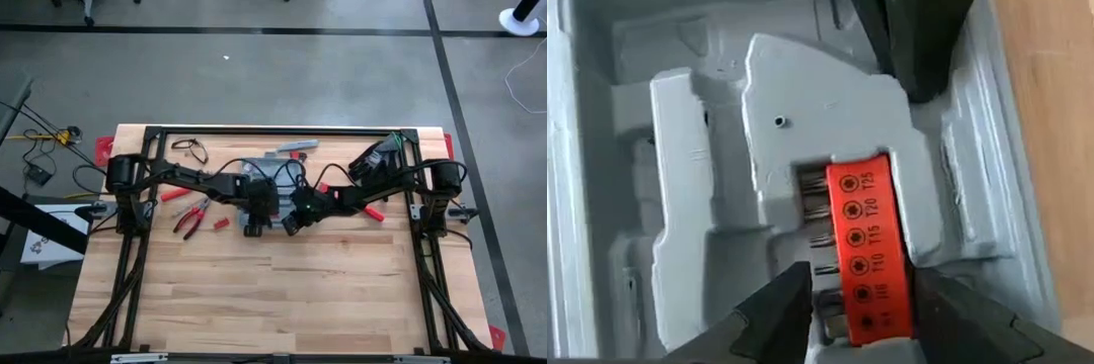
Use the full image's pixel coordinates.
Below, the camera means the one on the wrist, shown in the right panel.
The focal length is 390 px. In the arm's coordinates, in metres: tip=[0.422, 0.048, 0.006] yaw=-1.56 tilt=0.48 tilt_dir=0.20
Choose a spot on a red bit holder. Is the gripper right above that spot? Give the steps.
Red bit holder: pixel (868, 250)
Spot straight below the gripper: (862, 280)
Gap right in the picture ≈ 0.002 m
Gap up in the picture ≈ 0.008 m
Picture right, in the arm's axes = (cos(yaw), sin(yaw)) = (cos(-1.56), sin(-1.56)) = (0.011, -1.000)
Picture up, in the arm's axes = (-sin(yaw), cos(yaw)) = (1.000, 0.011)
Move = gap right × picture right + gap up × picture up = 0.002 × (0.011, -1.000) + 0.008 × (1.000, 0.011) = (0.008, -0.002) m
Goal = tip + move = (0.422, 0.048) + (0.008, -0.002) = (0.430, 0.046) m
Length of the move = √(0.008² + (-0.002)²) = 0.008 m
Lined up (within 0.02 m)? 0.008 < 0.02, so yes
